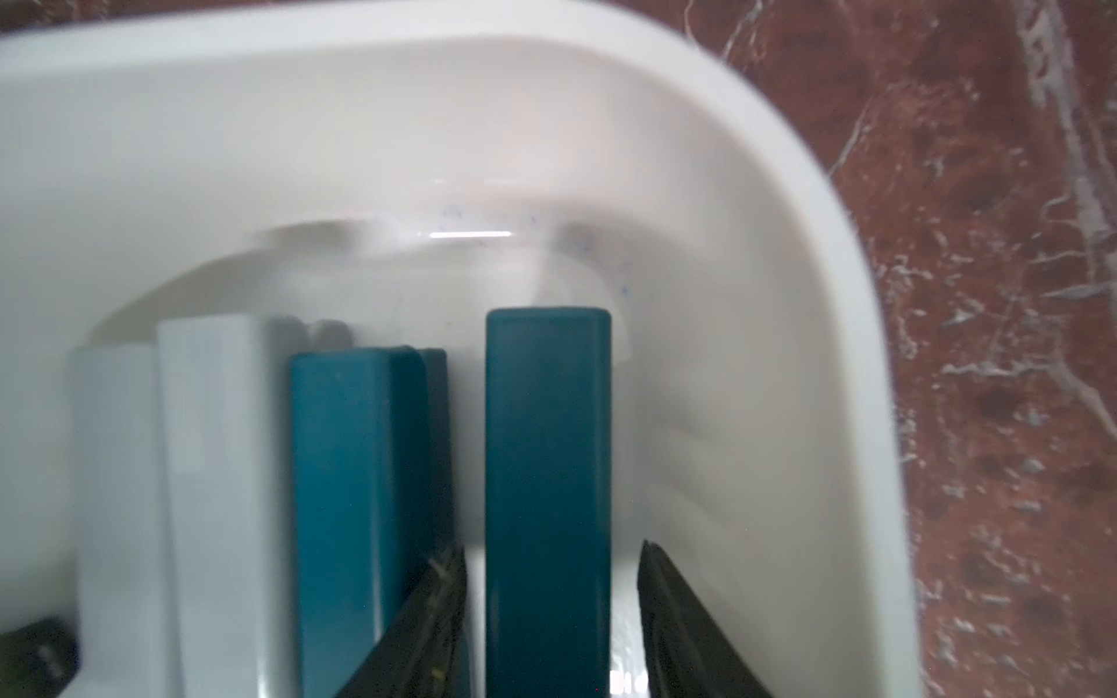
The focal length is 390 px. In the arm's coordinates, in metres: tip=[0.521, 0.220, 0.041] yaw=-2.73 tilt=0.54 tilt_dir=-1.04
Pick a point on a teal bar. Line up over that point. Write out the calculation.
Teal bar: at (556, 626)
Where the gripper would land: (551, 568)
Error right in the image ≈ 0.002 m
Error up in the image ≈ -0.005 m
Image right, in the arm's axes = (cos(yaw), sin(yaw)) = (cos(-2.73), sin(-2.73)) = (-0.916, -0.400)
Image up, in the arm's axes = (-sin(yaw), cos(yaw)) = (0.400, -0.916)
Move = error right · image right + error up · image up = 0.002 · (-0.916, -0.400) + (-0.005) · (0.400, -0.916) = (-0.004, 0.004) m
Goal = tip + move = (0.521, 0.220) + (-0.004, 0.004) = (0.517, 0.224) m
Length of the move = √((-0.004)² + 0.004²) = 0.006 m
Lined up before moving (within 0.02 m)? 0.006 < 0.02, so yes
